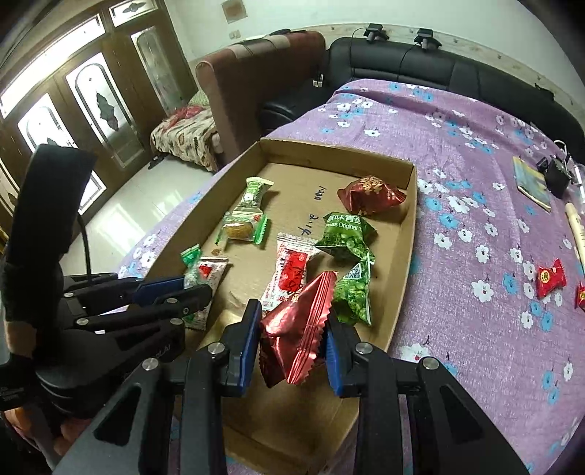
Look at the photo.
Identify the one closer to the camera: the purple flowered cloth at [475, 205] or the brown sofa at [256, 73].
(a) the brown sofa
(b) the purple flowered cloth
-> b
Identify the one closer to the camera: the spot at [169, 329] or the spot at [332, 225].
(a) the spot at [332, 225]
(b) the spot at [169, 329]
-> b
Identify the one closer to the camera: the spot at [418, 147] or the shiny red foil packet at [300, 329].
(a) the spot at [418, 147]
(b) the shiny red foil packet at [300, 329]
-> b
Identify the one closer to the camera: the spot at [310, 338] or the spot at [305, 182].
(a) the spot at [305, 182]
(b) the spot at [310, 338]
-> b
